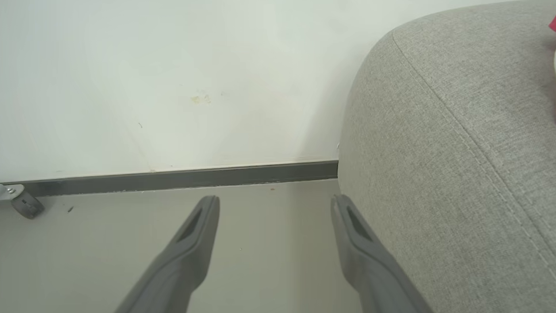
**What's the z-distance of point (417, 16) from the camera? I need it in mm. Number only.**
401

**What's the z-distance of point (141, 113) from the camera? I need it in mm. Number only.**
533

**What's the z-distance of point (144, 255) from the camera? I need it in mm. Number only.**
527

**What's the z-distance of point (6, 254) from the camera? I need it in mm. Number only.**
563

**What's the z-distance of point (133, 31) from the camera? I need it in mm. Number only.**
443

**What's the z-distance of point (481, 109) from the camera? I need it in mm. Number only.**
176

